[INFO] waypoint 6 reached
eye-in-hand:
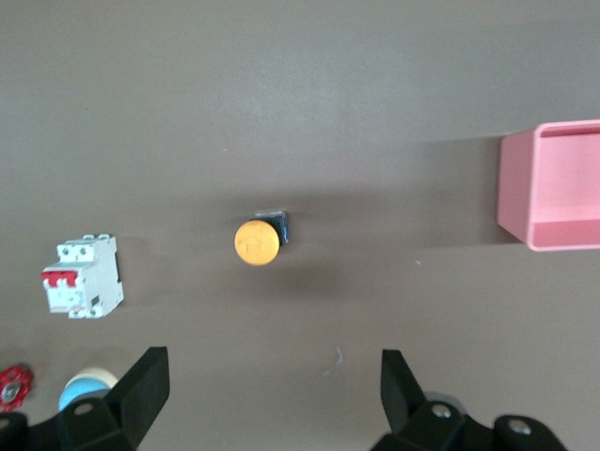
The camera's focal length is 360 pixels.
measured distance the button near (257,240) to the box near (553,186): 31 centimeters
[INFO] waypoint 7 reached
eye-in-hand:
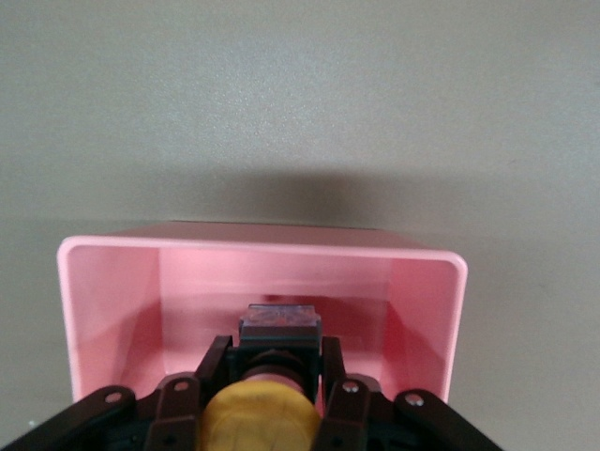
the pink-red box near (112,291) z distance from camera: 15 centimeters
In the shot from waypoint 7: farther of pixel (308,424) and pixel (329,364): pixel (329,364)
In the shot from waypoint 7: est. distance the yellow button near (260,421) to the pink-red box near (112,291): 9 centimeters
